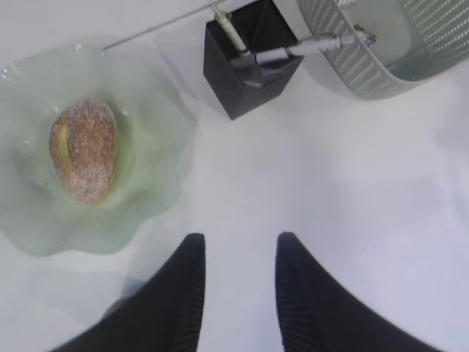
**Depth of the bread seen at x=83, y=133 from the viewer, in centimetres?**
approx. 35.0 cm

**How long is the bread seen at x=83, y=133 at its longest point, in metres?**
approx. 0.104 m

